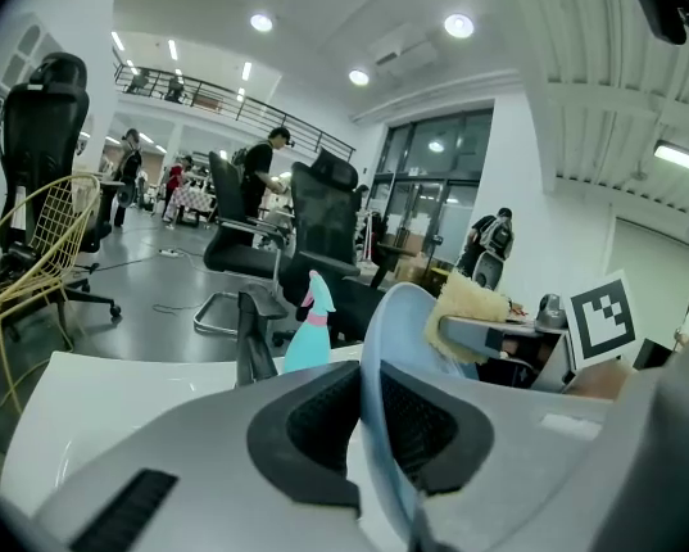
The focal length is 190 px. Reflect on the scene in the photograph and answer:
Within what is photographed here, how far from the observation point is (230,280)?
1726 millimetres

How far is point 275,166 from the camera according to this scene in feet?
15.33

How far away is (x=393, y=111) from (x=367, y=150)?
4.430 ft

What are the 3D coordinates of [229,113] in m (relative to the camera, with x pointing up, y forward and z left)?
(4.021, 3.643, 3.032)

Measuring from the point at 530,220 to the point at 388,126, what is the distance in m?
4.61

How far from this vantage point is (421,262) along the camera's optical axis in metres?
3.18

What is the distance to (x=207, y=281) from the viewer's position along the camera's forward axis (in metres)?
1.54

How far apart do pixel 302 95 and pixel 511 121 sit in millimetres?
5177

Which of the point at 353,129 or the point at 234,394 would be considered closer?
the point at 234,394

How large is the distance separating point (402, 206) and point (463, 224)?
1.63 meters

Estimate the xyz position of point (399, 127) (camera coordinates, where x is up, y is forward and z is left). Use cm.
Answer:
(422.7, 450.7, -150.0)

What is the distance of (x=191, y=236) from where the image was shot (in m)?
2.62

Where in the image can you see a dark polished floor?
(123,317)

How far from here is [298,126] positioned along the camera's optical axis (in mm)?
4489

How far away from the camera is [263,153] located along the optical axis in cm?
153.6

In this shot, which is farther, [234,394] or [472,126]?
[472,126]

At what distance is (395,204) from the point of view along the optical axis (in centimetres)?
453.0

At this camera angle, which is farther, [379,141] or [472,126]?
[379,141]
